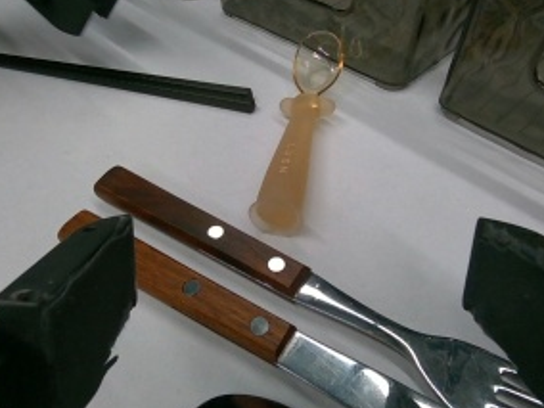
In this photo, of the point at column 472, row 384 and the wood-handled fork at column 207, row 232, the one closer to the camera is the point at column 472, row 384.
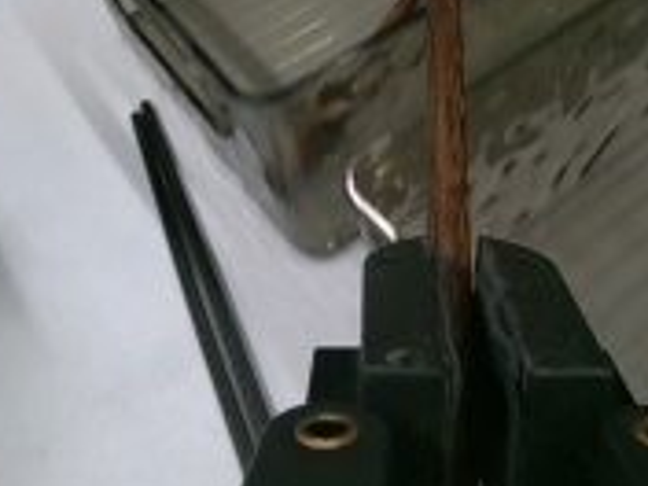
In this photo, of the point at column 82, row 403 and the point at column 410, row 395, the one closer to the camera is the point at column 410, row 395.
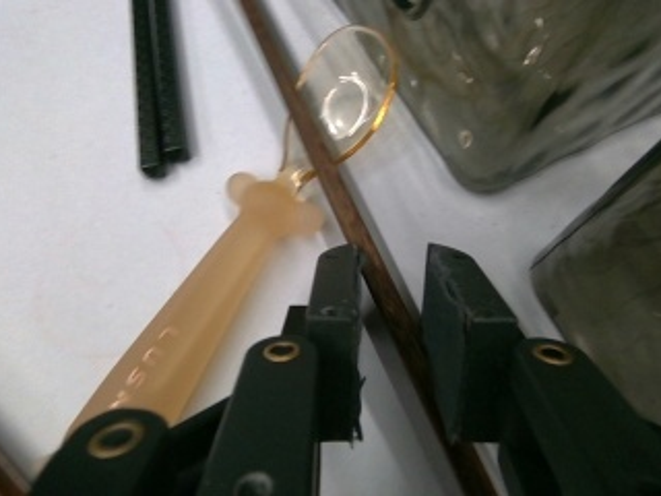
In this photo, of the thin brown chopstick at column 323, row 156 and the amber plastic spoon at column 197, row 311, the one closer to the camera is the amber plastic spoon.
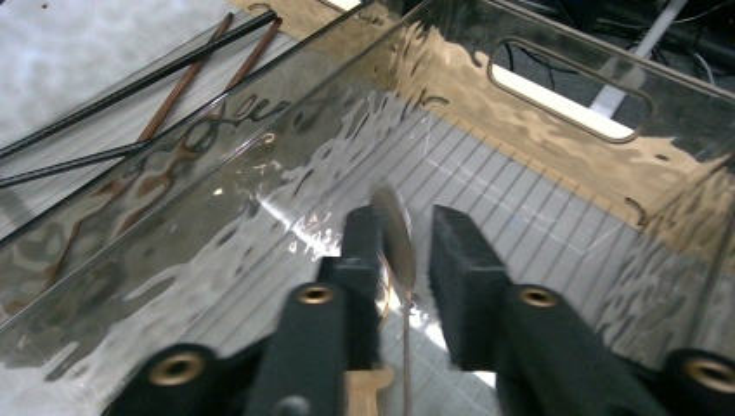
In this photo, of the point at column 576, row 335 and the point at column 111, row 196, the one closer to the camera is the point at column 576, row 335.
